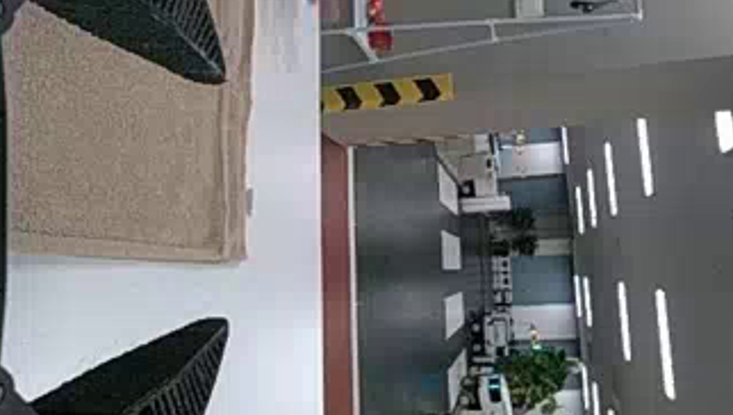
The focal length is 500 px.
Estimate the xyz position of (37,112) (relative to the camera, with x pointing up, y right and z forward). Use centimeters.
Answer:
(5.1, -17.5, 28.2)

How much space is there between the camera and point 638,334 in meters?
6.926

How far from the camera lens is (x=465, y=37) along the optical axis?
7.154 ft

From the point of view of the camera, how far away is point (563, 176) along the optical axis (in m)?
10.085

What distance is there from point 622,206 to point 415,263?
14.346ft

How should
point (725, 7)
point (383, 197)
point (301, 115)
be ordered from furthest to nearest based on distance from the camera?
point (383, 197)
point (725, 7)
point (301, 115)

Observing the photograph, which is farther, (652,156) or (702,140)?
(652,156)

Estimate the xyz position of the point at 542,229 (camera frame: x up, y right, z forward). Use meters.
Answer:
(-0.457, 3.736, 10.141)

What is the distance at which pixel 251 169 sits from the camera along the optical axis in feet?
1.611

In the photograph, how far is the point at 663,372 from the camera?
5.785m

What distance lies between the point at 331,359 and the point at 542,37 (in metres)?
1.949

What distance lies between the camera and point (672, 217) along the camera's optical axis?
5040 millimetres

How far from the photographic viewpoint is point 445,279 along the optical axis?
6.702m

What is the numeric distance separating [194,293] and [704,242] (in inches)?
194.49

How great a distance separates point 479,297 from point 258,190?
10286 mm

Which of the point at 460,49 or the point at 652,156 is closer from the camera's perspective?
the point at 460,49

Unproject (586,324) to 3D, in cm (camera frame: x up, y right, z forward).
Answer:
(-228.9, 428.0, 925.5)

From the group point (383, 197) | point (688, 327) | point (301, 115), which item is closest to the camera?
point (301, 115)

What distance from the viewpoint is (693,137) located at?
14.000 ft

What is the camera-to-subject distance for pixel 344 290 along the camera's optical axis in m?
3.017

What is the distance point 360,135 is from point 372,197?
2.976 ft

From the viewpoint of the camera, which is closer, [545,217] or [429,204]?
[429,204]

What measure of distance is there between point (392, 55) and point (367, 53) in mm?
130
